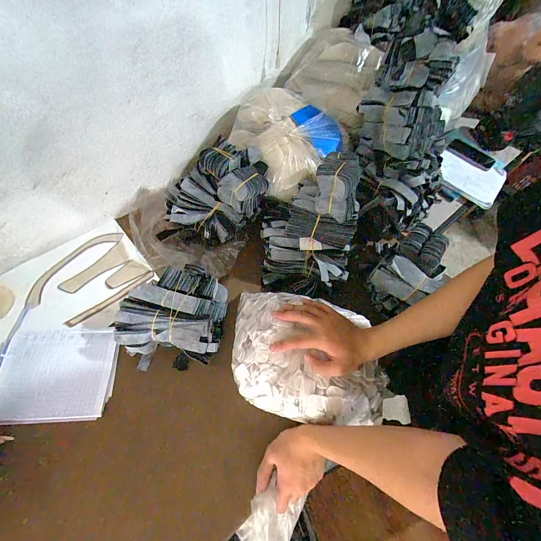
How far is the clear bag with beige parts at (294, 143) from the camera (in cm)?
69.5
